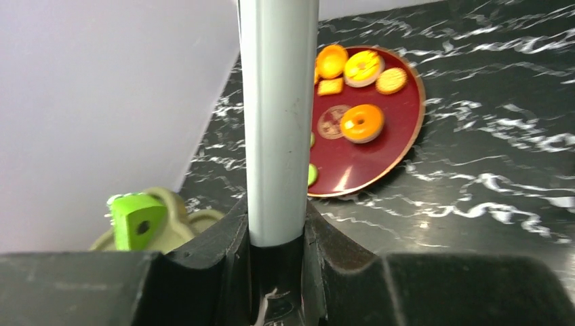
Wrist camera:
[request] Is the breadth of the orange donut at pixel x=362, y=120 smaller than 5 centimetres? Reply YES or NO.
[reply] NO
